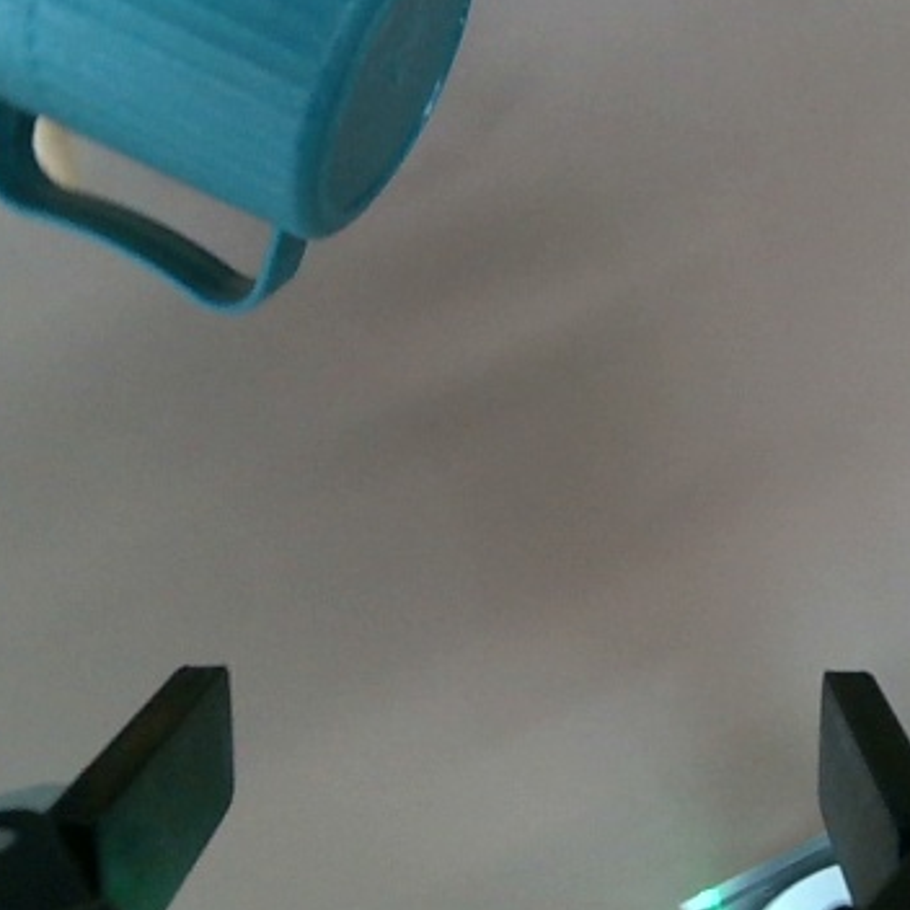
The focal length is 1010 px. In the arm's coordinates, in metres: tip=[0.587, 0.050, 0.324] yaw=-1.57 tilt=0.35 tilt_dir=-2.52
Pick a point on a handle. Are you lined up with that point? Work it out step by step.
Handle: at (9, 164)
Going straight down, the gripper lands at: (419, 198)
Gap right in the image ~ -0.098 m
Gap up in the image ~ 0.069 m
Image right, in the arm's axes = (cos(yaw), sin(yaw)) = (cos(-1.57), sin(-1.57)) = (0.001, -1.000)
Image up, in the arm's axes = (-sin(yaw), cos(yaw)) = (1.000, 0.001)
Move = gap right * image right + gap up * image up = -0.098 * (0.001, -1.000) + 0.069 * (1.000, 0.001) = (0.069, 0.098) m
Goal = tip + move = (0.587, 0.050) + (0.069, 0.098) = (0.656, 0.148) m
Length of the move = sqrt(0.069**2 + 0.098**2) = 0.120 m
Lined up (within 0.02 m)? 0.120 >= 0.02, so no
